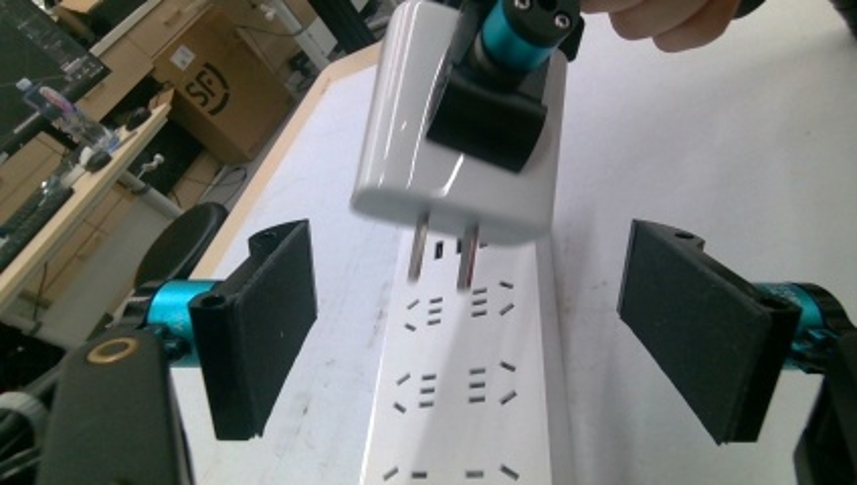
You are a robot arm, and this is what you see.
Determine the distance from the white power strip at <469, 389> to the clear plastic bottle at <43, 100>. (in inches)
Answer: approx. 73.8 inches
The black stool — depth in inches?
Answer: approx. 46.4 inches
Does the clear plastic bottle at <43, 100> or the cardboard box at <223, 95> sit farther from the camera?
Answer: the cardboard box
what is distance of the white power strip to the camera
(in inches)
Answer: approx. 7.6 inches
